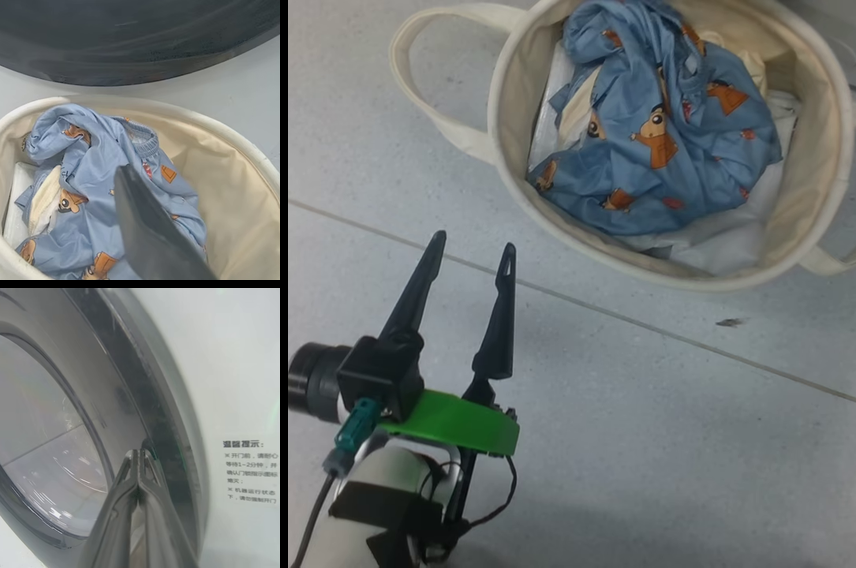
The point at 144,127 closer than 150 millimetres to the lens? Yes or no? no
Say how far the point at 144,127 is from the point at 187,104. Tell me briefly. Taking depth into account, the point at 144,127 and the point at 187,104 are 107 millimetres apart.
From the camera's viewpoint, is the clothes at 93,202 closer in than the point at 194,83? Yes or no? yes
